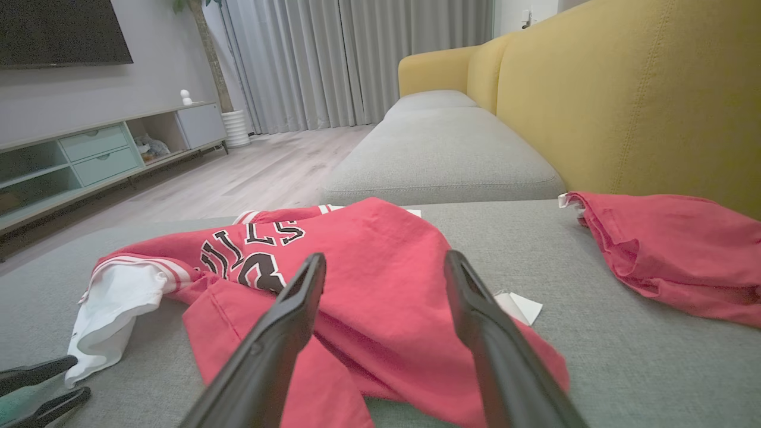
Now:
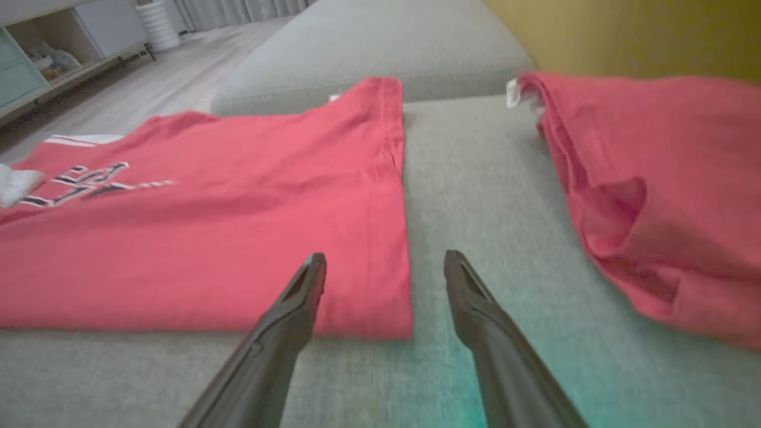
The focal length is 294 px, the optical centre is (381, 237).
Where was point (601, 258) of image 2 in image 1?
[623, 277]
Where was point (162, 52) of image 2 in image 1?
[233, 148]
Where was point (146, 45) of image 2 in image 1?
[222, 141]
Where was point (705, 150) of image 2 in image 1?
[670, 230]
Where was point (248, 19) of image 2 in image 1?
[306, 127]
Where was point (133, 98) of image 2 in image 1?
[211, 181]
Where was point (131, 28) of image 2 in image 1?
[215, 128]
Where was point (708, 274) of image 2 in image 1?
[676, 282]
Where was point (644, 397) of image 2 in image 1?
[653, 332]
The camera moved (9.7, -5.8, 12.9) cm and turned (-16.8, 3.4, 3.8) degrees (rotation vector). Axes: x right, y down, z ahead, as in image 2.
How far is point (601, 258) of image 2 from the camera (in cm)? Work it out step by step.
Match in image 1: (623, 277)
Lens distortion: small
Corrected for the turn = (623, 277) rotated by (16.8, -3.4, -3.8) degrees = (597, 175)
Parallax in y = 175 - 258 = -83 px
Pixels from centre = 175 - 237 = -62 px
Depth = (focal length * move down - pixels from centre * move ahead) / parallax = (294 * (-5.8) - (-62) * 12.9) / (-83) = (-1705.2 - (-799.8)) / (-83) = -905.4 / (-83) = 10.9 cm
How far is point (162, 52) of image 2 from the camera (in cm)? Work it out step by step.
Match in image 1: (233, 148)
Lens distortion: too large to triangulate
Depth by eye ~ 248.6 cm
